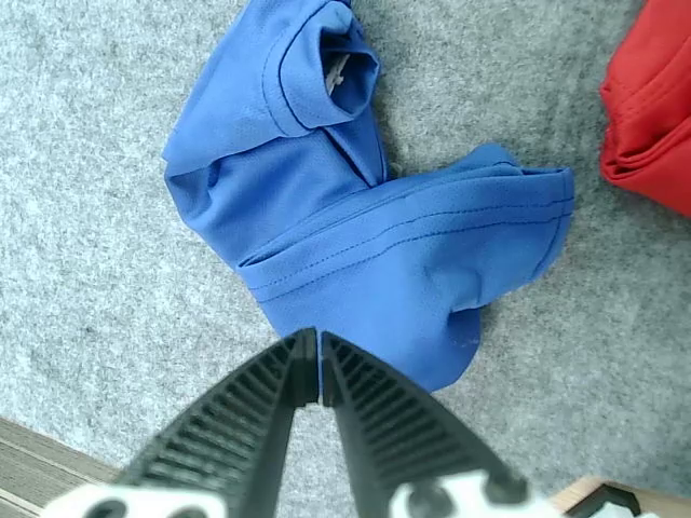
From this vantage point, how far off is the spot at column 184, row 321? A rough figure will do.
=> ~27cm
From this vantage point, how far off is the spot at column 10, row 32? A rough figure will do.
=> ~28cm
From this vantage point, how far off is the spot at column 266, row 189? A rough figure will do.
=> ~21cm
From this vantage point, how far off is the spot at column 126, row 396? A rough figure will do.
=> ~28cm
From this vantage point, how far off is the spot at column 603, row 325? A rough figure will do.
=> ~21cm
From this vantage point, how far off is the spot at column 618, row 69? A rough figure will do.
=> ~17cm
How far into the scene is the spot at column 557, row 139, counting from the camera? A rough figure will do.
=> ~21cm
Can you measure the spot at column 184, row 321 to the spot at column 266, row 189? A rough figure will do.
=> ~10cm
